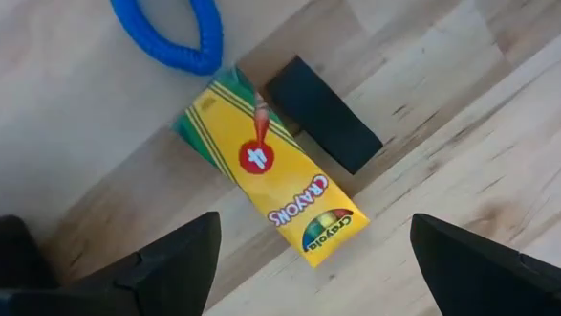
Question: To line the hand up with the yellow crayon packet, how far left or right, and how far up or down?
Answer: left 15 millimeters, up 7 millimeters

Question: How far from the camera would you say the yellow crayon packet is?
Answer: 137 millimeters

